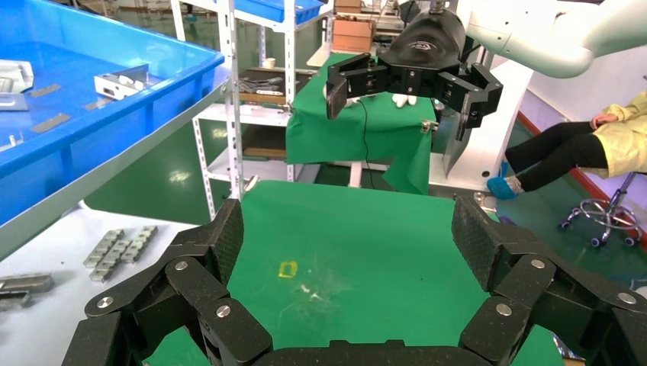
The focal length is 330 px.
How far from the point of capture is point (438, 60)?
12.26 inches

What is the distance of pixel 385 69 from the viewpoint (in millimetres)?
316

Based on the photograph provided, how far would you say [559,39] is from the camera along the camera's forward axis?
0.491 metres

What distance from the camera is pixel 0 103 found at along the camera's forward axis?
37.8 cm

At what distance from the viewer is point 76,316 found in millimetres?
553

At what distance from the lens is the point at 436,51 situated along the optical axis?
1.033ft

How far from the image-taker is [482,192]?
81.06 inches
